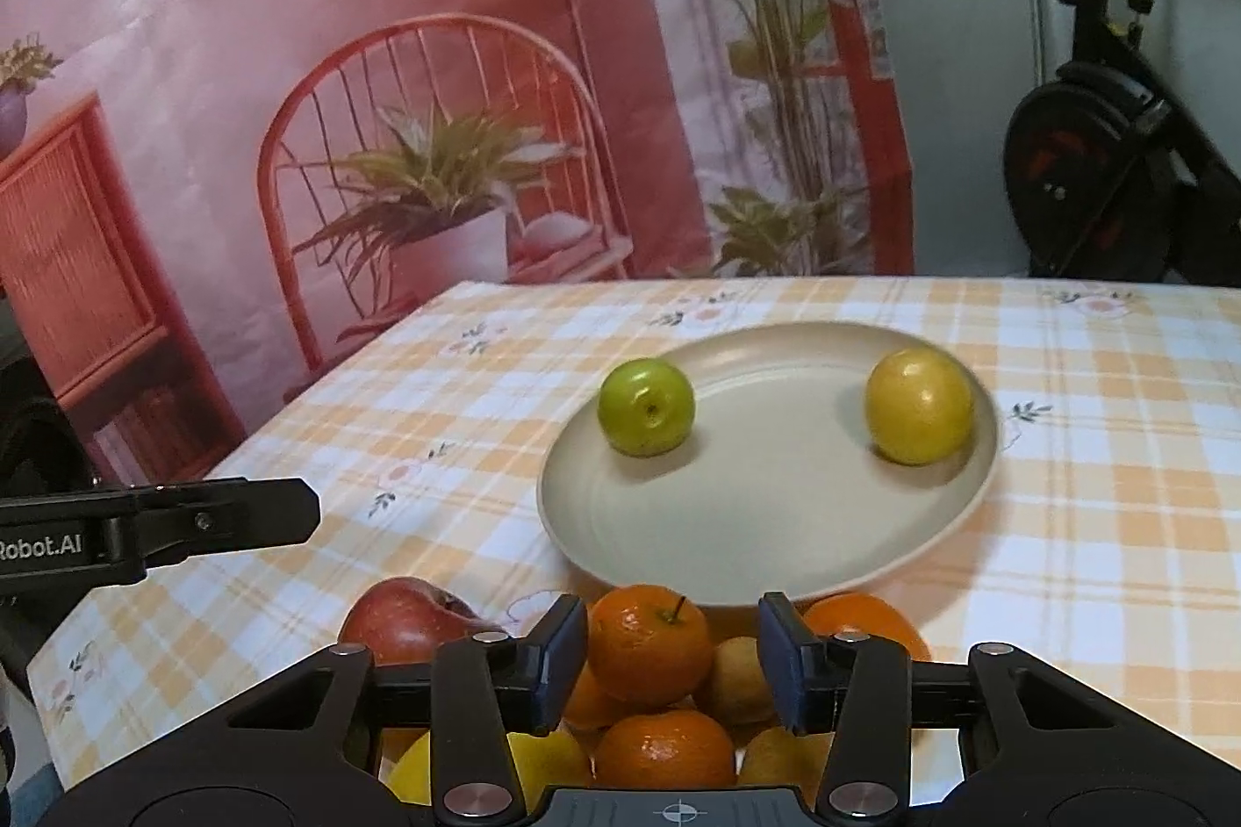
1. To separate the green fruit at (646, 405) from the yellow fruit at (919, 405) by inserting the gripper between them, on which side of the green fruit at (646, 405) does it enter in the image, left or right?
right
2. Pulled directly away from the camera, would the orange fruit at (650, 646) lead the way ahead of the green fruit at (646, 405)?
no
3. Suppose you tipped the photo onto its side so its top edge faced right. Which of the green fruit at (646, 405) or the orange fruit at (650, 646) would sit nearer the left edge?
the orange fruit
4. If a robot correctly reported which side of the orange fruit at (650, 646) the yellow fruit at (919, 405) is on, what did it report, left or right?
right
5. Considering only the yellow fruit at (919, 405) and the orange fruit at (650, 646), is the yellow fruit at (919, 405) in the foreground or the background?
the background
